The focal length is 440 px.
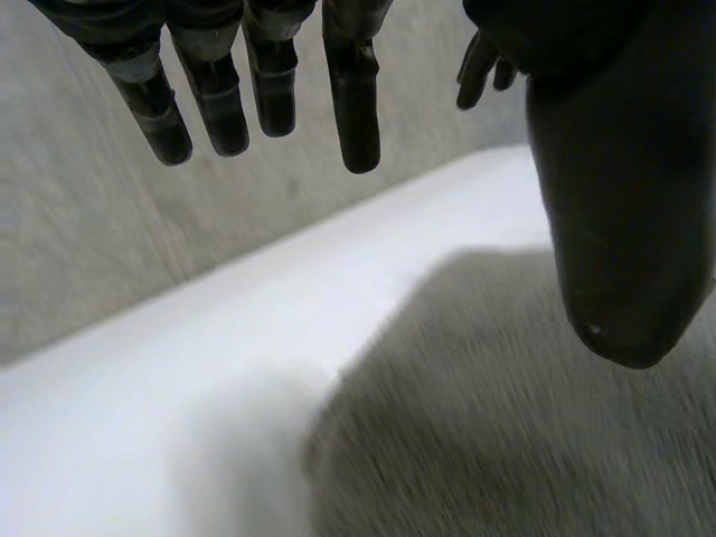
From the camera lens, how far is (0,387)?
47.4 cm

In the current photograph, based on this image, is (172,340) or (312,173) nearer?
(172,340)

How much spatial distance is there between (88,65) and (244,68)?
0.646 ft

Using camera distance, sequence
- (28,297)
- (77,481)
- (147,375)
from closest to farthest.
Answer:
(77,481) < (147,375) < (28,297)

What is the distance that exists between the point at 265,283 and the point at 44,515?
1.028ft

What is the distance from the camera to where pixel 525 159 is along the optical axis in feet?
2.342

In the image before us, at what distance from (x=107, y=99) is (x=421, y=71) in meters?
0.534

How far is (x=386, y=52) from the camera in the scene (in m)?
0.769

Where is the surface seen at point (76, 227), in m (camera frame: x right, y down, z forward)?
(-0.355, -0.056, 0.548)

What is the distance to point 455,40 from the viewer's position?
0.855 m

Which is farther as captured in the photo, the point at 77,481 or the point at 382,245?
the point at 382,245

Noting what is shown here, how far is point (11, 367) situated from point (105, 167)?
0.268 metres

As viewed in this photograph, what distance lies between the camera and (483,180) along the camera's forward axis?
680 millimetres

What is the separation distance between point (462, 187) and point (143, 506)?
57.7cm

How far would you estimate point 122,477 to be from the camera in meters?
0.281

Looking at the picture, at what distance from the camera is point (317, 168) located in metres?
0.725

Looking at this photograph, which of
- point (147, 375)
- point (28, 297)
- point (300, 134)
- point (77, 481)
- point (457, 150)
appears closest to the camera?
point (77, 481)

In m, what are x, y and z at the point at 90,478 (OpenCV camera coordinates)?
(-0.179, 0.137, 0.289)

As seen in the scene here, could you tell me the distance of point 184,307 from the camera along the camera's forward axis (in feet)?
1.778

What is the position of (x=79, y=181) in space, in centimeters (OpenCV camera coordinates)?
(-34.8, -11.3, 54.3)

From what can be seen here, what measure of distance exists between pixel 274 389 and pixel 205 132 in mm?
434

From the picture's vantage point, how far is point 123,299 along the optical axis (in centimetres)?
59.0
